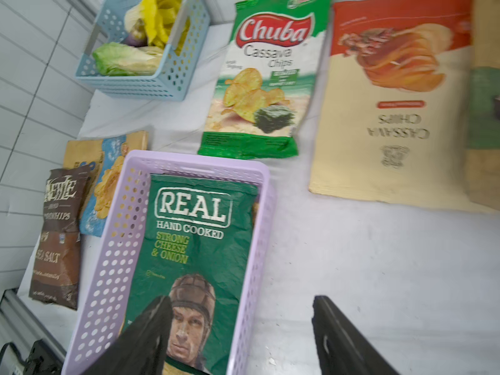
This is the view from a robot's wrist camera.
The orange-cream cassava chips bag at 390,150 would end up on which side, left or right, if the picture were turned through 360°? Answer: right
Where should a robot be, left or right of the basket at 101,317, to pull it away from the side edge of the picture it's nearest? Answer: right
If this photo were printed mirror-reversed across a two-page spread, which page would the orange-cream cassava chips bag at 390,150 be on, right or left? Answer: left
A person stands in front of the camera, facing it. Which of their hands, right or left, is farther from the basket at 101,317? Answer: left
